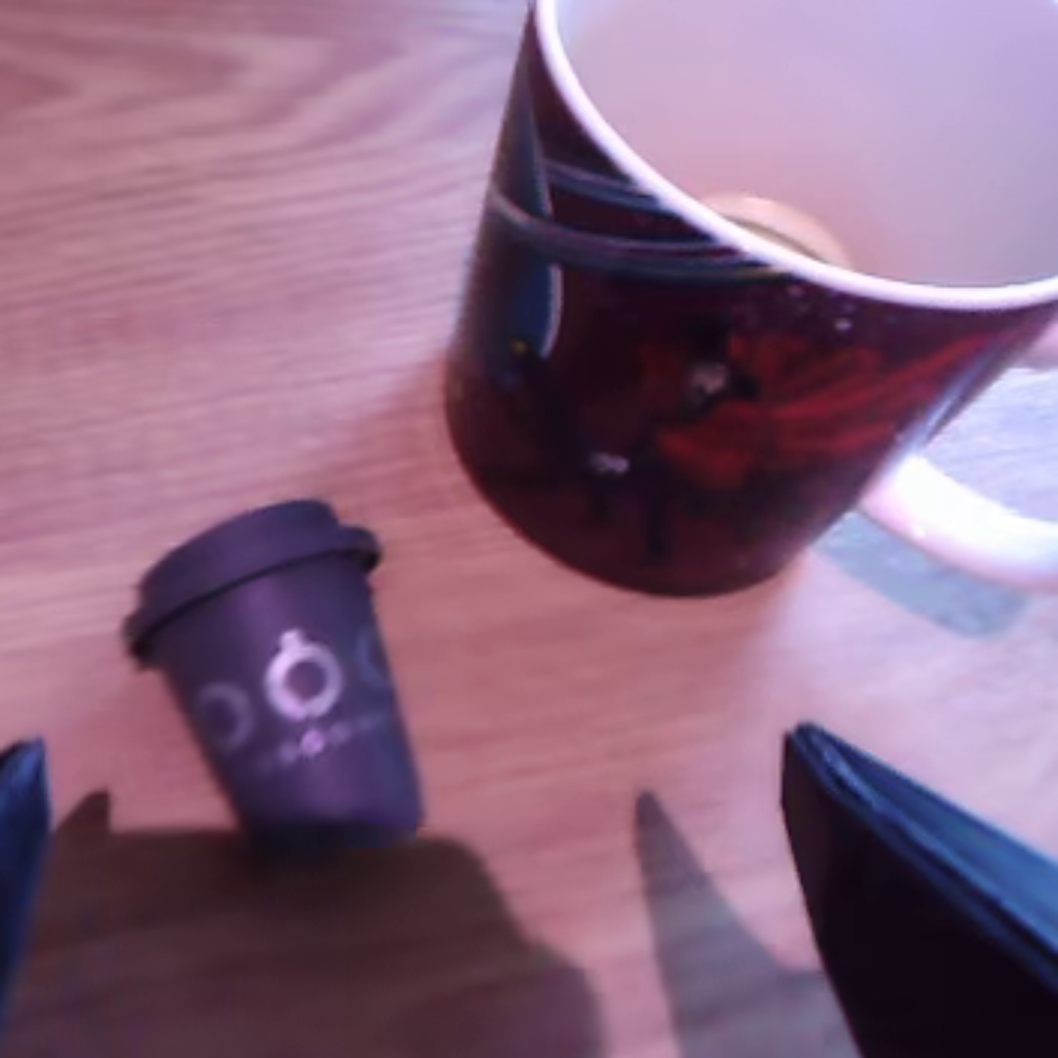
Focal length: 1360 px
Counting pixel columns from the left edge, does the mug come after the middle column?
yes

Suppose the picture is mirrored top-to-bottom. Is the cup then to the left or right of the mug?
left

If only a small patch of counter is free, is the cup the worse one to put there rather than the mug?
no

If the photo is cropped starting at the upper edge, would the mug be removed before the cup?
yes

